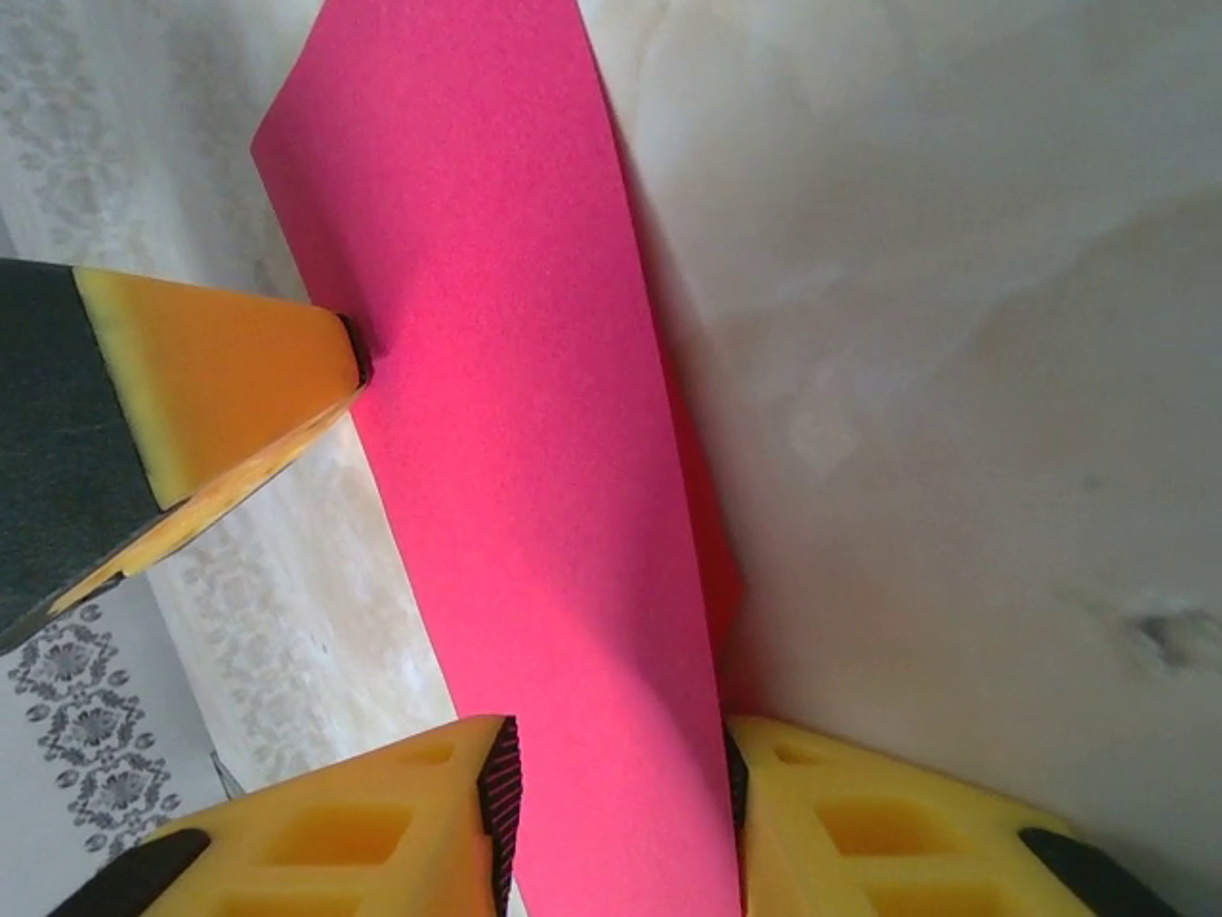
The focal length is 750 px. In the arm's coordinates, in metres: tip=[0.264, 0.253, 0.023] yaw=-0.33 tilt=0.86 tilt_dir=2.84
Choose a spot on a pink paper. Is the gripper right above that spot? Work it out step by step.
Pink paper: pixel (434, 148)
Going straight down, the gripper lands at: (671, 712)
Error right in the picture: about -0.049 m
Error up in the picture: about 0.066 m
Picture right, in the arm's axes = (cos(yaw), sin(yaw)) = (cos(-0.33), sin(-0.33)) = (0.946, -0.324)
Picture up, in the arm's axes = (-sin(yaw), cos(yaw)) = (0.324, 0.946)
Move = error right * picture right + error up * picture up = -0.049 * (0.946, -0.324) + 0.066 * (0.324, 0.946) = (-0.025, 0.078) m
Target = tip + move = (0.264, 0.253) + (-0.025, 0.078) = (0.239, 0.331) m
Distance to move = sqrt((-0.025)^2 + 0.078^2) = 0.082 m
Lined up (within 0.02 m)? 0.082 >= 0.02, so no
